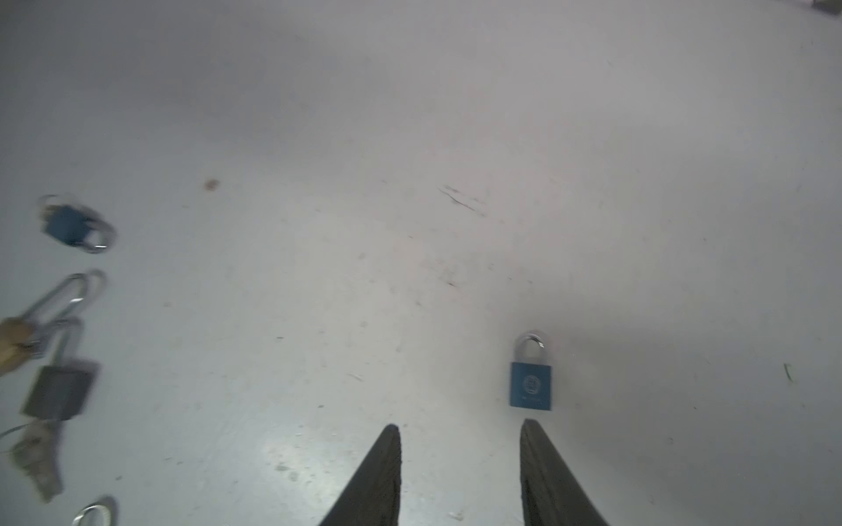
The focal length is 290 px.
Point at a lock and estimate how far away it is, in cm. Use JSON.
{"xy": [530, 395], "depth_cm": 17.5}
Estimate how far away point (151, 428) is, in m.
0.20
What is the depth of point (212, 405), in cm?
19.6
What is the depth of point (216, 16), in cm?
28.9
